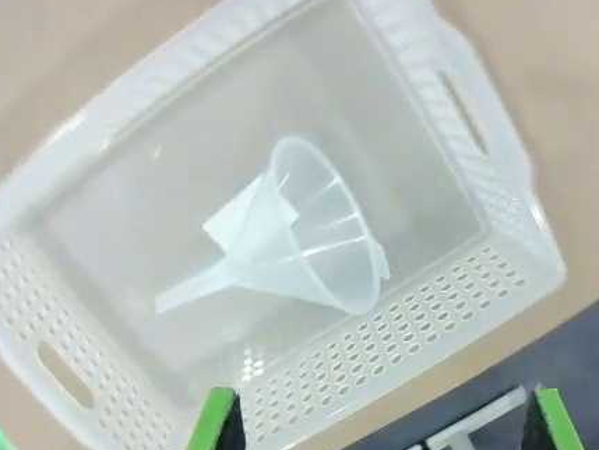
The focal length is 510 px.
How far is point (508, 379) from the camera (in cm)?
150.4
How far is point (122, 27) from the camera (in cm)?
25.1
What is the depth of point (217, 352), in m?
0.332
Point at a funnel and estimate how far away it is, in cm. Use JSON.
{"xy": [291, 234], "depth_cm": 31.4}
